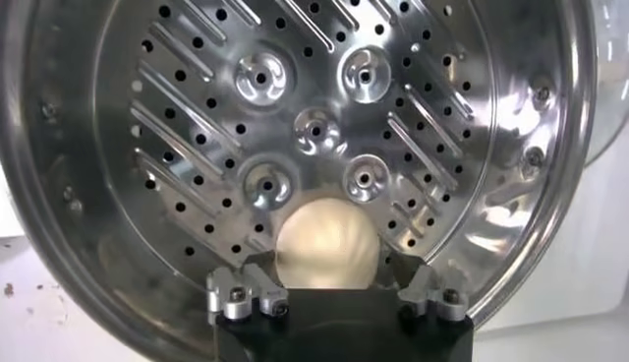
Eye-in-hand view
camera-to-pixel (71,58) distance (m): 0.162
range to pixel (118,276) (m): 0.168
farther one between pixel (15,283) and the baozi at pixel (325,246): pixel (15,283)
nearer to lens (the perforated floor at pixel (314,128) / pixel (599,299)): perforated floor at pixel (314,128)
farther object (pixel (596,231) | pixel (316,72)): pixel (596,231)
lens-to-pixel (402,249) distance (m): 0.253
